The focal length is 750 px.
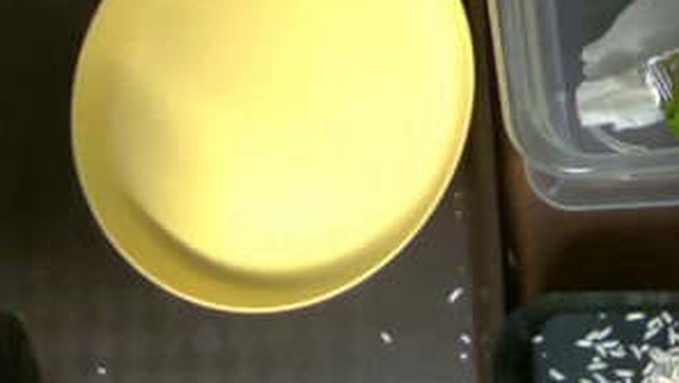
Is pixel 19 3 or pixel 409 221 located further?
pixel 19 3

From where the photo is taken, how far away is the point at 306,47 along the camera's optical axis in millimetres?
329

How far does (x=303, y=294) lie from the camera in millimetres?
311

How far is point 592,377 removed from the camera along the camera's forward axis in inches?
11.01

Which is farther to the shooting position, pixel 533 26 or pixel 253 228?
pixel 253 228

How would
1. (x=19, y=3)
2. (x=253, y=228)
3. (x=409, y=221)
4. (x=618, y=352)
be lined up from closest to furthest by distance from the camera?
(x=618, y=352) → (x=409, y=221) → (x=253, y=228) → (x=19, y=3)

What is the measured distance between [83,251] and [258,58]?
0.122 meters

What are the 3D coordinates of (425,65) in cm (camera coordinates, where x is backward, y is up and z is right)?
(-30.8, 5.3, 3.7)

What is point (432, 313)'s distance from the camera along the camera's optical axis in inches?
11.89

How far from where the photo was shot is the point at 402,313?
306 mm

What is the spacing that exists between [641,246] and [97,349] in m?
0.240

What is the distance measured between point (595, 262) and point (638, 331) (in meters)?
0.029

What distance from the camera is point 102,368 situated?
0.352 m

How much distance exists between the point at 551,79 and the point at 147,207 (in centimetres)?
18.7

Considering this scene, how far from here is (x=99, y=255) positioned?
0.358 m

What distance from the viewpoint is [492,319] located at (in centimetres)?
29.2

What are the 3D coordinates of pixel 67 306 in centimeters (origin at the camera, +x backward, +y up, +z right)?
(-36.1, -5.2, -12.4)

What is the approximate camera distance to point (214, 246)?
13.21 inches

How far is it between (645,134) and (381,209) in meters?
0.108

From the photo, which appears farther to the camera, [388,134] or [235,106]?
[235,106]

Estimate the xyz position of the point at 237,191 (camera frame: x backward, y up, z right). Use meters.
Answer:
(-0.335, 0.001, -0.044)

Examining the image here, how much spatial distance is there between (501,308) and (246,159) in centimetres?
12.7

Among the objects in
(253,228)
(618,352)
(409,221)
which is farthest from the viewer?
(253,228)
